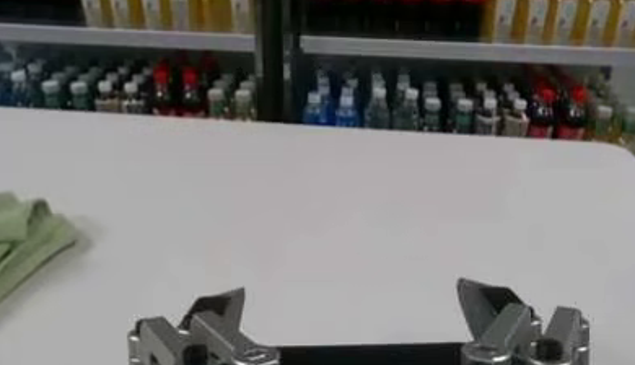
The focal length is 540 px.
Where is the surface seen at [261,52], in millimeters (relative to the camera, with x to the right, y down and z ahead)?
(-127, -294, 1229)

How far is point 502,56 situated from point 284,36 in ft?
1.692

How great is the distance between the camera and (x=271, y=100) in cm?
127.7

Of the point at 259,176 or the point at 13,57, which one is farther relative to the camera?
the point at 13,57

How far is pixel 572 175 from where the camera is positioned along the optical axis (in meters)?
0.533

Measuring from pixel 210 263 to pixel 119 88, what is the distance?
1155 millimetres

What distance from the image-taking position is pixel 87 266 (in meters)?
0.400

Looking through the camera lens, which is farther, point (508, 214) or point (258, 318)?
point (508, 214)

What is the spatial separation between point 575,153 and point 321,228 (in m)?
0.315

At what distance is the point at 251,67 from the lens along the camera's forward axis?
4.981 ft

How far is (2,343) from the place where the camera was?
33.4cm

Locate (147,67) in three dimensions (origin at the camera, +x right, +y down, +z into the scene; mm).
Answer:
(-480, -324, 1537)

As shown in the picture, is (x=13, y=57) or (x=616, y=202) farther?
(x=13, y=57)

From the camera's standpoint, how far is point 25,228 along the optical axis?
399 millimetres

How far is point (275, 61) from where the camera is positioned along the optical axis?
123.9cm

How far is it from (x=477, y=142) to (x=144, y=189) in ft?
1.169

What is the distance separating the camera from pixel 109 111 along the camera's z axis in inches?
55.19

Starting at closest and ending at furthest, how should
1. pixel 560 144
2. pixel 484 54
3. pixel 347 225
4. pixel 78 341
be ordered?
pixel 78 341 → pixel 347 225 → pixel 560 144 → pixel 484 54

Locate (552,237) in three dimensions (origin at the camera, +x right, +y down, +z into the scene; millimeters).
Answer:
(196, 45, 438)

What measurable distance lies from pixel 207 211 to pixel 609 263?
0.330 metres

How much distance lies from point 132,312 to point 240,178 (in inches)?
7.41

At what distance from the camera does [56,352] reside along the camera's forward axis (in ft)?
1.076

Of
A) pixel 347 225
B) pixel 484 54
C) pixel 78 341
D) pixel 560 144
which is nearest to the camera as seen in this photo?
pixel 78 341
